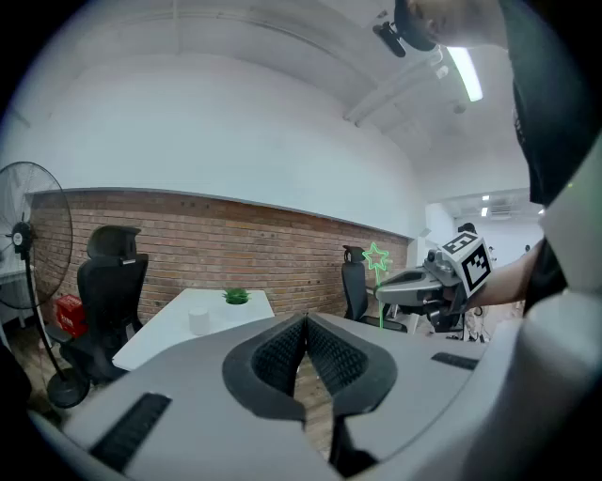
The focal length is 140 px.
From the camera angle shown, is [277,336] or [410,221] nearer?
[277,336]

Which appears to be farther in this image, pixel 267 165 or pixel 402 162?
pixel 402 162

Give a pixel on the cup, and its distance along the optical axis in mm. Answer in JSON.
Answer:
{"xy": [198, 319], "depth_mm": 426}

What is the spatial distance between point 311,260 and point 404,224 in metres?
1.734

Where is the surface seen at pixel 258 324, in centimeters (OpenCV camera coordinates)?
(-3.0, 5.6, 8.5)

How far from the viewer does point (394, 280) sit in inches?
8.69

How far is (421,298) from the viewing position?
16.9 centimetres

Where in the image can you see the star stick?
(377,259)

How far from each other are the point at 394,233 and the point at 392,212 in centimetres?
29.9

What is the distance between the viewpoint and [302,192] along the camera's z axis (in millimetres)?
1160

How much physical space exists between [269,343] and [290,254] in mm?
1188

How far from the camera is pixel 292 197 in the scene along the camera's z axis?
1.116 meters

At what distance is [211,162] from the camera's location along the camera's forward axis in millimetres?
829

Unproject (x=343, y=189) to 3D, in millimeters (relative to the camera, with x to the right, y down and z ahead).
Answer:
(415, -534, 1378)

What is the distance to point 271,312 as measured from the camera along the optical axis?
2.418ft

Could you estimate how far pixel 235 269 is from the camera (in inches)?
40.65

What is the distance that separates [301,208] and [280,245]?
0.365 meters

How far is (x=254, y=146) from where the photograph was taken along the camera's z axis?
97.0 cm
